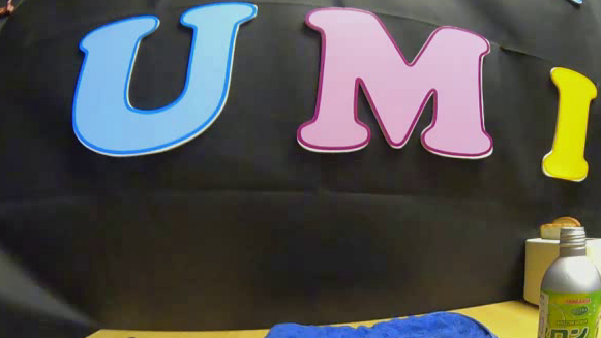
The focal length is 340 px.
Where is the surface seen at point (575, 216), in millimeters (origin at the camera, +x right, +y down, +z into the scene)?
(622, 80, 564)

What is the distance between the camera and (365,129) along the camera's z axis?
1.815 ft

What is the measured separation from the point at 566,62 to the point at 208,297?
3.200 feet

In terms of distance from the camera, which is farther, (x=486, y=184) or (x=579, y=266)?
(x=486, y=184)

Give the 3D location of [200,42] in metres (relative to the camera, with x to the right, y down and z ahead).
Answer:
(-0.184, -0.262, 0.536)

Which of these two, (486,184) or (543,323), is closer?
(543,323)

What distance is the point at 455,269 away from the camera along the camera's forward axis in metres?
0.554

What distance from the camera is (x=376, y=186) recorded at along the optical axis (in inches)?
21.86

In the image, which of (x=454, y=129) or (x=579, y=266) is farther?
(x=454, y=129)

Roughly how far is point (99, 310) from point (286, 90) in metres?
0.580

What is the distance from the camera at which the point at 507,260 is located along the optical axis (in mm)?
558

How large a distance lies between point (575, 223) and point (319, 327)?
0.563 meters

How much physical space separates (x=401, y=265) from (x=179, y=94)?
0.520 m

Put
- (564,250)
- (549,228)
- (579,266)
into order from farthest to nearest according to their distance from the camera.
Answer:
(549,228), (564,250), (579,266)

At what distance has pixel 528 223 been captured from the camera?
0.563 m

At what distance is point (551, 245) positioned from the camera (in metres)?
0.484

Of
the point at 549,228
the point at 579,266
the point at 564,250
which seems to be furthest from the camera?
the point at 549,228

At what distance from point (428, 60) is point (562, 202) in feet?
1.488

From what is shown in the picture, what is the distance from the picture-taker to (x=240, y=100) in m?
0.544

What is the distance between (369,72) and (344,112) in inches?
3.73

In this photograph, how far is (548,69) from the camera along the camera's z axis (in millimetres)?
580

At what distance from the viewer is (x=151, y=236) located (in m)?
0.528

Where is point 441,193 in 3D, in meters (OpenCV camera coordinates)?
(0.252, 0.044, 0.561)
